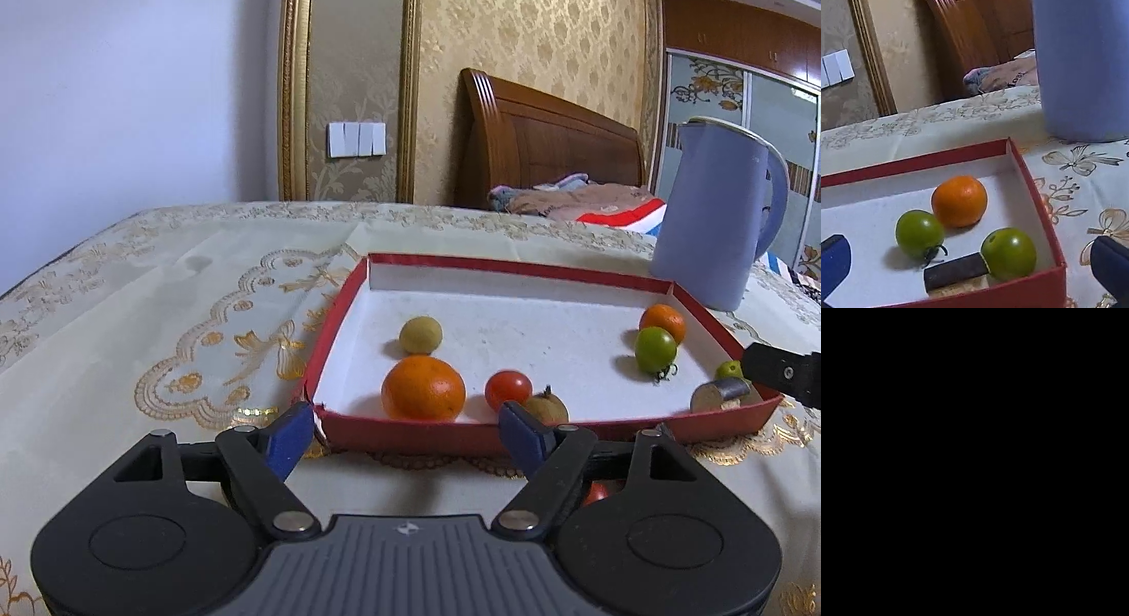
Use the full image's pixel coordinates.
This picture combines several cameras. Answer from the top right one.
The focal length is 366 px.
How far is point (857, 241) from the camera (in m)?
0.295
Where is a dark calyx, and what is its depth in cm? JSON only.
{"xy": [930, 253], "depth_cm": 24.7}
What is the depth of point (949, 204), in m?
0.272
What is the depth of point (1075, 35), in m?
0.360
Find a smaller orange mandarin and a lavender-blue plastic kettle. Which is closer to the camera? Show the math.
Smaller orange mandarin: pixel (960, 200), depth ≈ 27.1 cm
Lavender-blue plastic kettle: pixel (1098, 35), depth ≈ 35.0 cm
Compare the depths: 27.1 < 35.0
Answer: smaller orange mandarin
